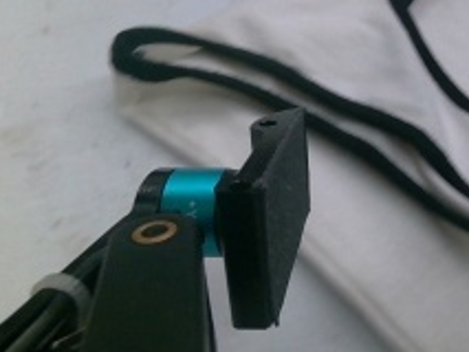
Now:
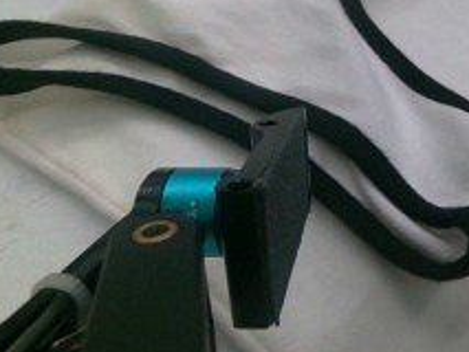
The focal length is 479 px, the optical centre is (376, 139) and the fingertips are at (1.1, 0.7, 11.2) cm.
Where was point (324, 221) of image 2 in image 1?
[398, 199]
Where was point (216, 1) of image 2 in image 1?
[305, 29]
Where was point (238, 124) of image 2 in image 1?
[323, 121]
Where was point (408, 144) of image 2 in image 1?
[460, 148]
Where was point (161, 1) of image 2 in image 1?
[264, 25]
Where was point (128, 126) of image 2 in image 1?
[238, 116]
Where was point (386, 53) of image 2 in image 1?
[438, 76]
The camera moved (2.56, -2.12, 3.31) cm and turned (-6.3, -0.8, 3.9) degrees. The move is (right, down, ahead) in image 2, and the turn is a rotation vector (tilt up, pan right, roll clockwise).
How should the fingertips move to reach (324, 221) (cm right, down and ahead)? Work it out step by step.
Match in image 1: (398, 199)
Lens distortion: small
Corrected for the turn = (398, 199) rotated by (6.3, 0.8, -3.9) degrees = (407, 144)
Shift in x = 407 − 324 = 83 px
Pixels from centre = 407 − 376 = 31 px
Depth = (focal length × move right − pixels from centre × move ahead) ÷ shift = (479 × 2.56 − 31 × 3.31) ÷ 83 = (1226.24 − 102.61) ÷ 83 = 1123.63 ÷ 83 = 13.5 cm
Right of the camera = (x − centre x) × depth ÷ focal length = (324 − 376) × 13.5 ÷ 479 = -1.5 cm
Down from the camera = (y − centre y) × depth ÷ focal length = (221 − 139) × 13.5 ÷ 479 = 2.3 cm
From the fingertips = (right, down, depth) − fingertips = (-1.5, 2.3, 13.5) − (1.1, 0.7, 11.2) = (-2.6, 1.6, 2.3) cm
Would closing now pinch that exact spot? no
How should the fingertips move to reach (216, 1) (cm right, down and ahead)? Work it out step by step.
Match in image 1: (305, 29)
Lens distortion: small
Corrected for the turn = (305, 29) rotated by (6.3, 0.8, -3.9) degrees = (300, -23)
Shift in x = 300 − 216 = 84 px
Pixels from centre = 300 − 376 = -76 px
Depth = (focal length × move right − pixels from centre × move ahead) ÷ shift = (479 × 2.56 − (-76) × 3.31) ÷ 84 = (1226.24 − (-251.56)) ÷ 84 = 1477.8 ÷ 84 = 17.6 cm
Right of the camera = (x − centre x) × depth ÷ focal length = (216 − 376) × 17.6 ÷ 479 = -5.9 cm
Down from the camera = (y − centre y) × depth ÷ focal length = (1 − 139) × 17.6 ÷ 479 = -5.1 cm
From the fingertips = (right, down, depth) − fingertips = (-5.9, -5.1, 17.6) − (1.1, 0.7, 11.2) = (-7.0, -5.8, 6.4) cm
Would closing now pinch that exact spot? no
